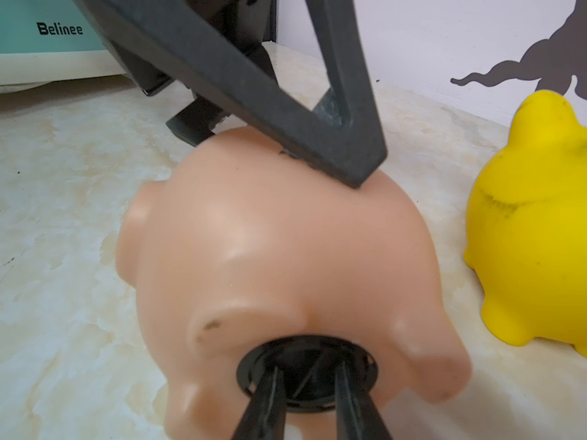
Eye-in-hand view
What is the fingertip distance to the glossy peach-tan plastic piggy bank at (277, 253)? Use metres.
0.046 metres

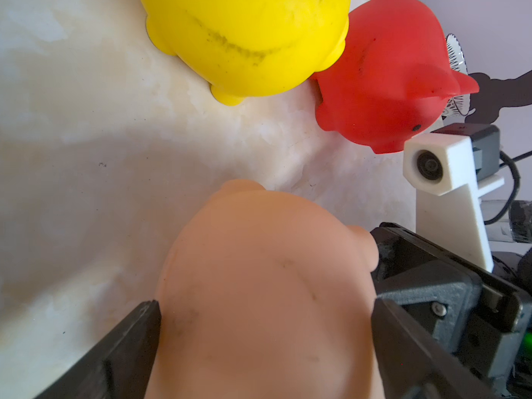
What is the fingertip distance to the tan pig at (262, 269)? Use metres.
0.019 metres

